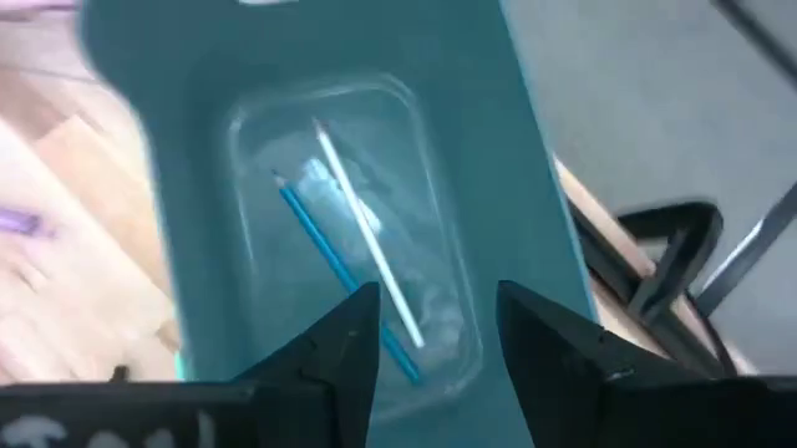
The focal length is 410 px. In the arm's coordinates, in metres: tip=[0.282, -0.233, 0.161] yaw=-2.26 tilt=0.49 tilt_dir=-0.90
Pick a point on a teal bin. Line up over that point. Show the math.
Teal bin: at (499, 162)
Spot straight below the gripper: (386, 283)
Gap right in the image ≈ 0.054 m
Gap up in the image ≈ 0.065 m
Image right, in the arm's axes = (cos(yaw), sin(yaw)) = (cos(-2.26), sin(-2.26)) = (-0.636, -0.772)
Image up, in the arm's axes = (-sin(yaw), cos(yaw)) = (0.772, -0.636)
Move = gap right * image right + gap up * image up = 0.054 * (-0.636, -0.772) + 0.065 * (0.772, -0.636) = (0.016, -0.083) m
Target = tip + move = (0.282, -0.233) + (0.016, -0.083) = (0.298, -0.316) m
Length of the move = sqrt(0.016^2 + (-0.083)^2) = 0.085 m
Lined up before moving (within 0.02 m)? 0.085 >= 0.02, so no
